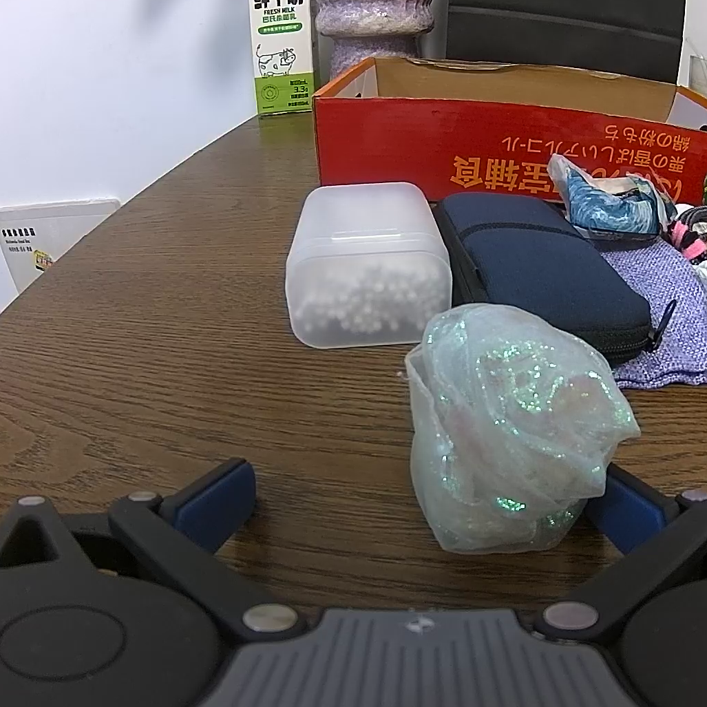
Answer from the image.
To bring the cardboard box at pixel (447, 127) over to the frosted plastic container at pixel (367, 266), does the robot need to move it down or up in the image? down
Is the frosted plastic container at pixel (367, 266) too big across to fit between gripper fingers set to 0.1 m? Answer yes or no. no
